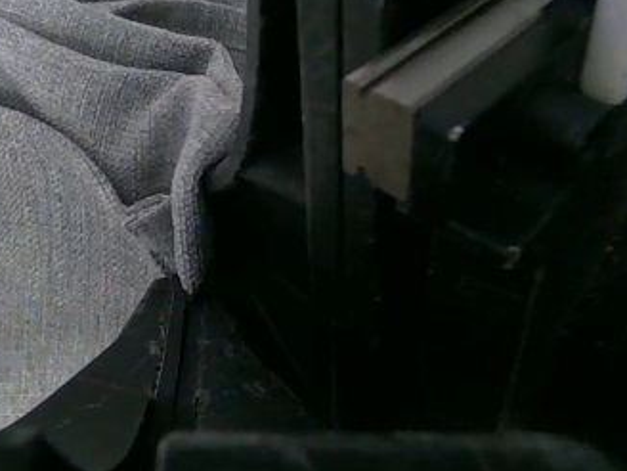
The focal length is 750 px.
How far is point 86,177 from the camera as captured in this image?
14.5 centimetres

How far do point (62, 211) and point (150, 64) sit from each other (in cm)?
3.5

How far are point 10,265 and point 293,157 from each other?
8.2 centimetres

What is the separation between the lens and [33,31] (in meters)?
0.150

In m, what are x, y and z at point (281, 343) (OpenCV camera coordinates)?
(-0.006, 0.018, 0.126)

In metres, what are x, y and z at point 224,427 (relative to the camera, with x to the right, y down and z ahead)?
(-0.009, 0.020, 0.076)

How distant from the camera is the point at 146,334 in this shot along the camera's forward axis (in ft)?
0.358

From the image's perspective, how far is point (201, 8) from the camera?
18.1 cm

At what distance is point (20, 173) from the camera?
147mm

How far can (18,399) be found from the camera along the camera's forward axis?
169 millimetres

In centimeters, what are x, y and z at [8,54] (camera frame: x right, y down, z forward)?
(-6.2, -3.7, 14.5)

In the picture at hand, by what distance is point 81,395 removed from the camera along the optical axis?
0.282 feet

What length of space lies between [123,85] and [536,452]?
0.411ft

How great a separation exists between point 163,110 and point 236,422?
0.263ft

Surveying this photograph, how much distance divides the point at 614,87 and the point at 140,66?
103 mm

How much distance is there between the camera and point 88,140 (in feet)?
0.473

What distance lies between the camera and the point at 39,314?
0.526 ft
